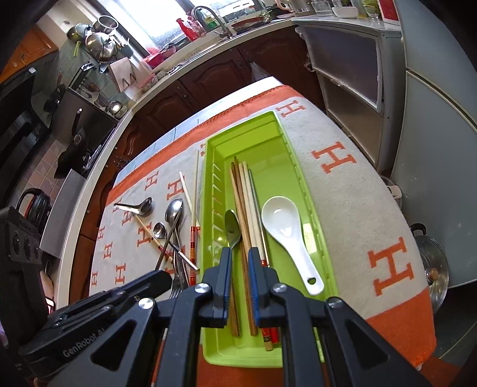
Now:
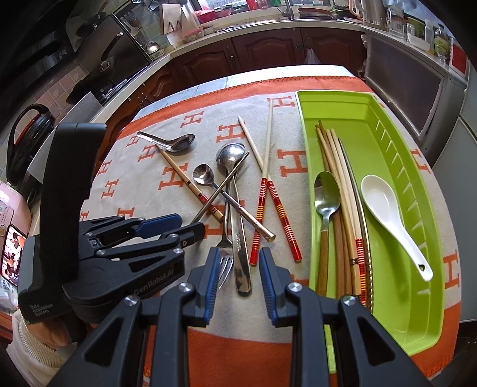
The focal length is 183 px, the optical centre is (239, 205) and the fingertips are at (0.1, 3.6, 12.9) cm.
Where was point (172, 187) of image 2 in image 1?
[145, 244]
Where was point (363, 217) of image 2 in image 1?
[264, 240]
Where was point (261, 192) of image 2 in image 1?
[191, 237]
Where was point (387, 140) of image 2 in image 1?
[289, 154]
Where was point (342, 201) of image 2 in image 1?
[244, 232]
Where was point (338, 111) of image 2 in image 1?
[251, 139]
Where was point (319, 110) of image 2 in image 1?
[233, 146]
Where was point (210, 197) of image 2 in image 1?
[163, 248]
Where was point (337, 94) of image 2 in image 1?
[243, 126]
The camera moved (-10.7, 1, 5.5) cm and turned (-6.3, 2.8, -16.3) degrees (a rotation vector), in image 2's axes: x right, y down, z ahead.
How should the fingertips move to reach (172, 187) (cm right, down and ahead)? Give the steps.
In image 1: (145, 244)
Lens distortion: too large to triangulate
Estimated depth ~ 24.3 cm
Right of the camera ~ -9.3 cm
Down from the camera ~ -2.4 cm
Offset = (right, down, depth) - fingertips = (-9.3, -2.4, 24.3) - (0.1, 3.6, 12.9) = (-9.4, -6.0, 11.4) cm
Between the fingers? no
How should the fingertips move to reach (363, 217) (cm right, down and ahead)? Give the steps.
In image 1: (264, 240)
Lens distortion: too large to triangulate
Estimated depth ~ 14.1 cm
Right of the camera ~ 11.6 cm
Down from the camera ~ 1.1 cm
Offset = (right, down, depth) - fingertips = (11.6, 1.1, 14.1) - (0.1, 3.6, 12.9) = (11.5, -2.5, 1.2) cm
Between the fingers? no
